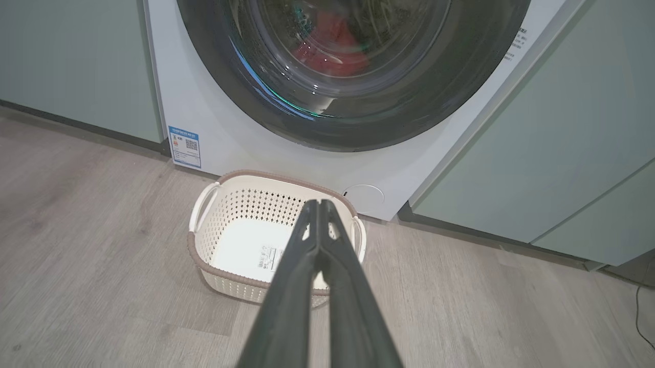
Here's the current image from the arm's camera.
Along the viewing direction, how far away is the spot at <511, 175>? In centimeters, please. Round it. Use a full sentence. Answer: Along the camera's viewing axis, the spot at <511, 175> is 56 cm out.
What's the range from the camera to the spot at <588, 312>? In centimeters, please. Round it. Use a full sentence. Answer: The spot at <588, 312> has a depth from the camera of 74 cm.
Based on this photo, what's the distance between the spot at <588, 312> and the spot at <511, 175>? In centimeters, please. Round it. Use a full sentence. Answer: The distance of the spot at <588, 312> from the spot at <511, 175> is about 62 cm.
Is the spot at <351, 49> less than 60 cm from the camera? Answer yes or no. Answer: Yes.
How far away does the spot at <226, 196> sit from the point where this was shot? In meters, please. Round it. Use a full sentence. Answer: The spot at <226, 196> is at a depth of 0.53 m.
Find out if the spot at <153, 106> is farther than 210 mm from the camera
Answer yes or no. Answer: Yes.
